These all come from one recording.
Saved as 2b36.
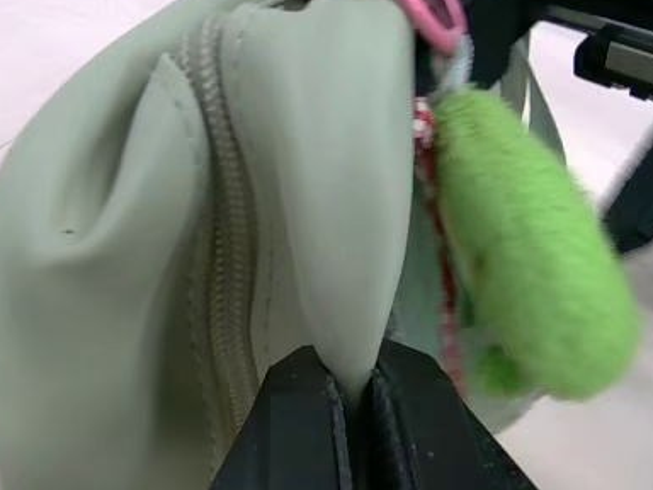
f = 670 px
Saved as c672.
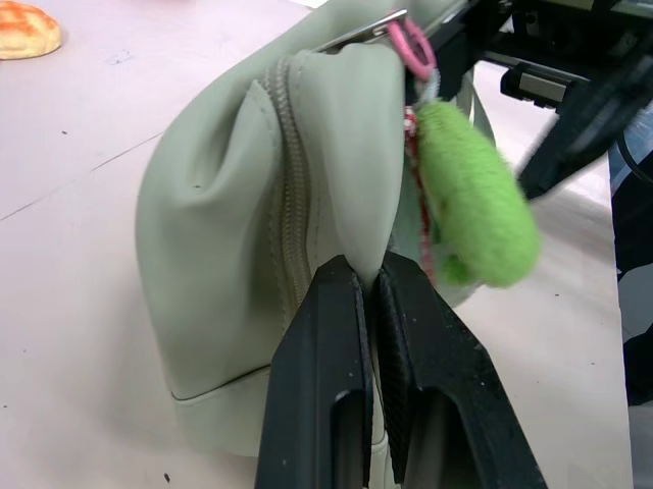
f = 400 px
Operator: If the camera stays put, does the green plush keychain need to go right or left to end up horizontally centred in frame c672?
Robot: left
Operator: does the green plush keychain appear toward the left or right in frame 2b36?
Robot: right
